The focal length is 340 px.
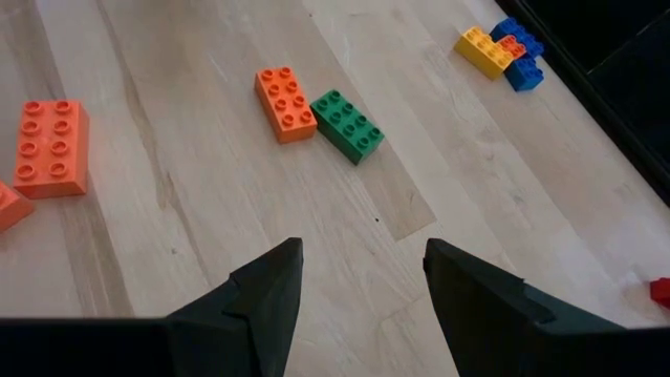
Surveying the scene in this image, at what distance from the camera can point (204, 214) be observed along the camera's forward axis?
243 millimetres

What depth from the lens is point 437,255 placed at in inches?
3.77

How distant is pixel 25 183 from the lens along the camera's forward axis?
0.665ft

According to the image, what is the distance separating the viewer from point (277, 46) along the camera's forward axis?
13.15 inches

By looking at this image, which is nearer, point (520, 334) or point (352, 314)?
point (520, 334)

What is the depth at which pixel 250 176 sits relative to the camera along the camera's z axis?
26.6cm

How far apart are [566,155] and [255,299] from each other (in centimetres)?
42.8

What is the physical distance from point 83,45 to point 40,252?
0.567 ft

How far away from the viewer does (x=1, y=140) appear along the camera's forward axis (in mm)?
228

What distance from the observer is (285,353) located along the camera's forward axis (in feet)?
0.27

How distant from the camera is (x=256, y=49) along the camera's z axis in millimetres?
325

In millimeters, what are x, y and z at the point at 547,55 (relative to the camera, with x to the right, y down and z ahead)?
(285, -178, 452)

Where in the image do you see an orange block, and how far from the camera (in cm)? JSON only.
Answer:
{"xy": [284, 103], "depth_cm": 28.2}

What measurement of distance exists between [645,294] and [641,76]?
1.20 meters

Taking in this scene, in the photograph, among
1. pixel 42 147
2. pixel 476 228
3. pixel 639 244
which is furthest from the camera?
pixel 639 244

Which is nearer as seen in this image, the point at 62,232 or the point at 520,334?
the point at 520,334

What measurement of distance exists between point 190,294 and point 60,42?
0.23 meters

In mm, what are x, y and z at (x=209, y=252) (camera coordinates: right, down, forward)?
(-87, 44, 233)
